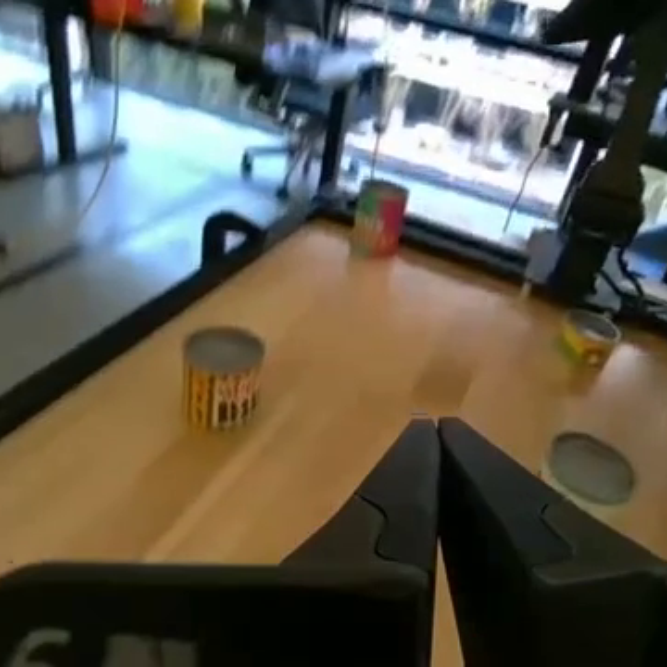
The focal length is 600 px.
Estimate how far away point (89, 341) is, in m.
0.513
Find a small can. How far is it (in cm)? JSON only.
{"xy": [378, 221], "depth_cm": 76.9}
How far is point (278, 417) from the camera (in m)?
0.506
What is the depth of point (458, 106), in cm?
333.1
